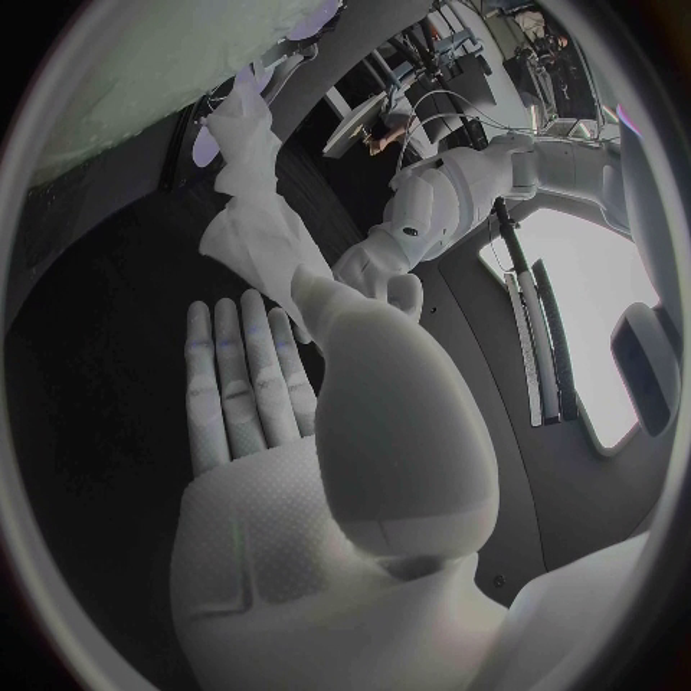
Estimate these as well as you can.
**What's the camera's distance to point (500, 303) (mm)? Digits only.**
1404

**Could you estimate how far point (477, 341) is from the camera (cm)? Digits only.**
147.7

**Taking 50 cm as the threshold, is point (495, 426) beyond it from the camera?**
yes

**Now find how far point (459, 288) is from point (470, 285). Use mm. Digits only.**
122

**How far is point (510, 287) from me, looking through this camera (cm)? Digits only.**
44.5

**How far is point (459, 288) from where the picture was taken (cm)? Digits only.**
187.4

